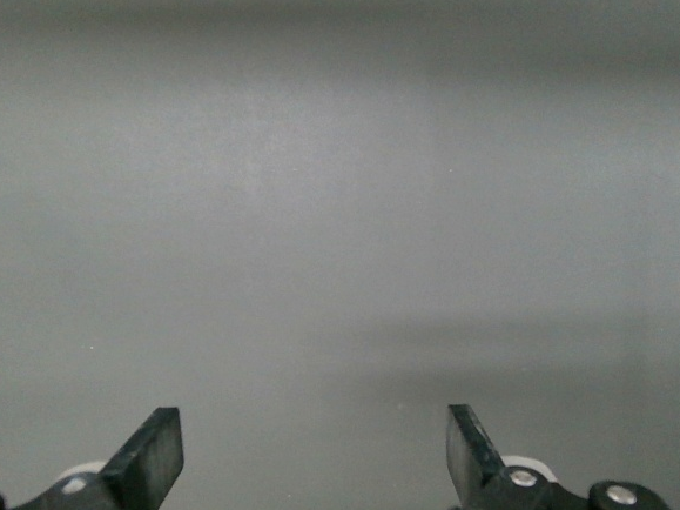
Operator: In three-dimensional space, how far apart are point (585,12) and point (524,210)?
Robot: 23.2 centimetres.
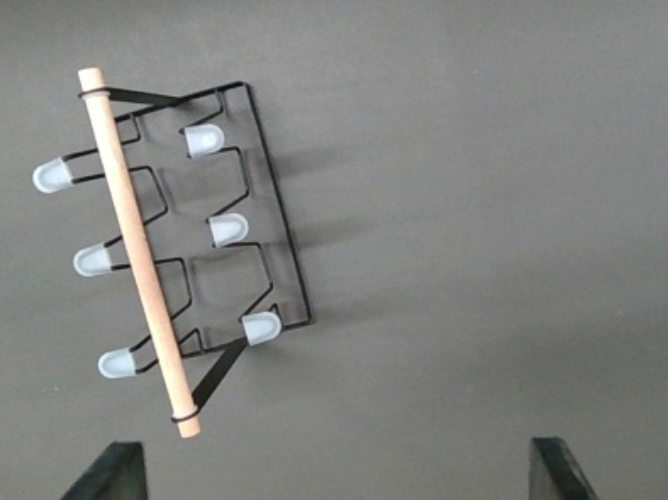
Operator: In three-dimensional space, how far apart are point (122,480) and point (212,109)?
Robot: 49.0 centimetres.
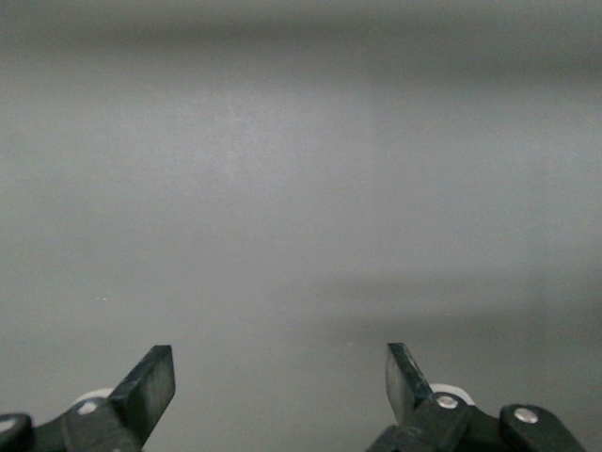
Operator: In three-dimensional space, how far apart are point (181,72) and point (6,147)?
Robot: 29.5 centimetres.
